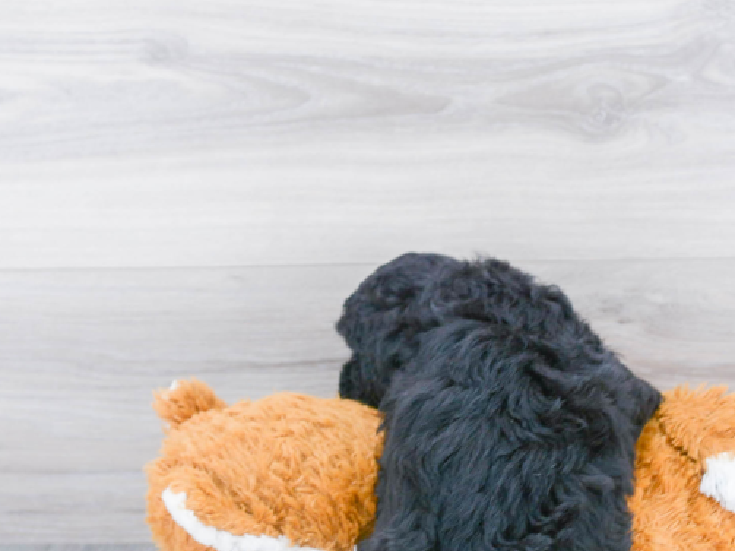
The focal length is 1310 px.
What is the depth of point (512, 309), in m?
0.898
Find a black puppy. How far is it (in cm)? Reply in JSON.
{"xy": [463, 297], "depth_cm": 90.4}
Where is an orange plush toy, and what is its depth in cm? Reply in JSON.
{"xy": [687, 542], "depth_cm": 94.4}
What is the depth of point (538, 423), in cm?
84.7
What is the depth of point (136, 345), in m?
1.134
